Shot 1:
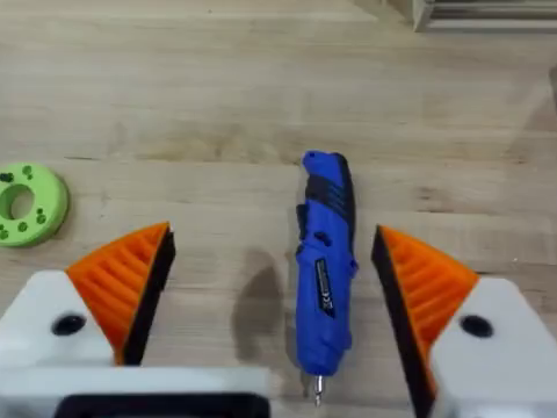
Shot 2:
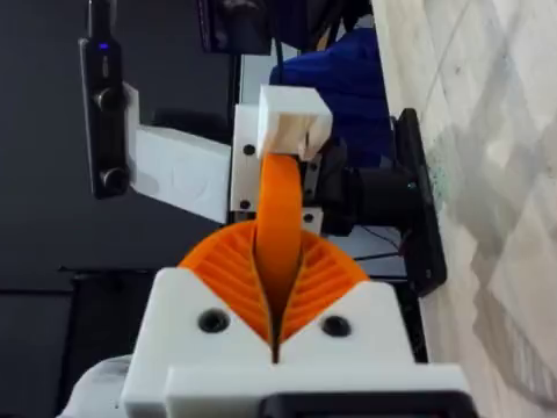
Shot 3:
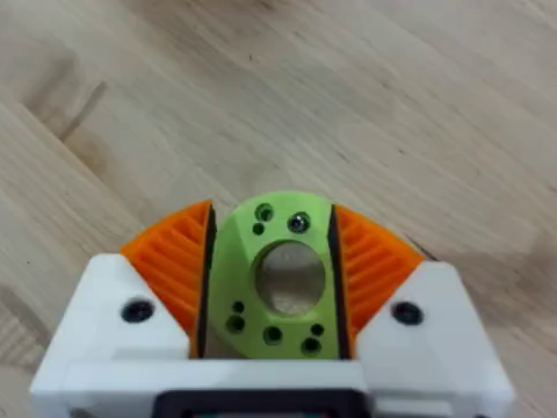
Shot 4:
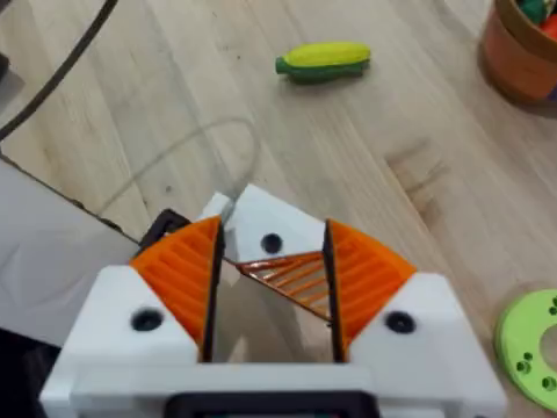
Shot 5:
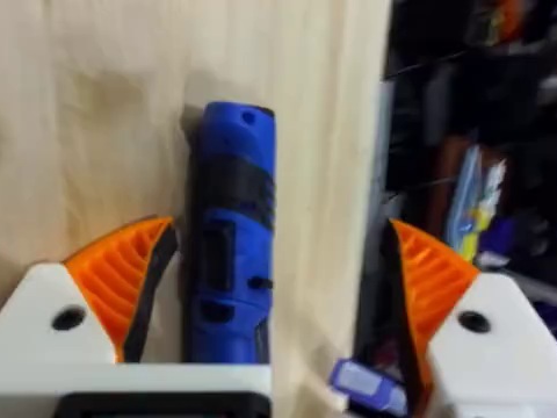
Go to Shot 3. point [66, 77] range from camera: 10.8 inches
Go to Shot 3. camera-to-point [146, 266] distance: 6.5 inches
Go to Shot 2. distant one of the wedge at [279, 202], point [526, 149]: point [526, 149]
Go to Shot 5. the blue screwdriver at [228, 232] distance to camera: 7.9 inches
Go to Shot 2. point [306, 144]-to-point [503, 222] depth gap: 3.0 inches
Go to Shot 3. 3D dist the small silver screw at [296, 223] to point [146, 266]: 3.2 inches
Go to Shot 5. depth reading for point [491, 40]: 102.0 inches
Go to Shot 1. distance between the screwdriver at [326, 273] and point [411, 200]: 5.0 inches
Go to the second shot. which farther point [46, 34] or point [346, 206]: point [46, 34]
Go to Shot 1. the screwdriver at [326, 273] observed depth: 14.6 inches
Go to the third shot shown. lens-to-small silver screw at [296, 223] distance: 8.5 inches
